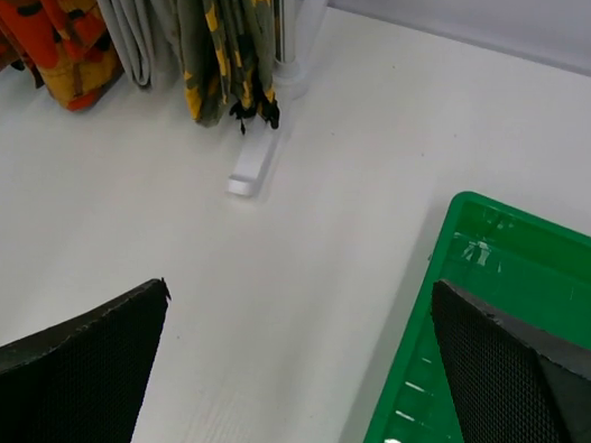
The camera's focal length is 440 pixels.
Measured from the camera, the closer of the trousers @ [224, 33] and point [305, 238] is the trousers @ [224, 33].
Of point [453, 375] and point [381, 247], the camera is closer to point [453, 375].
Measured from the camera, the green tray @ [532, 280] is 444 mm away.
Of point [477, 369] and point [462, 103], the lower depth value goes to point [477, 369].
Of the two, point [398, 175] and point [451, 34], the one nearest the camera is point [398, 175].
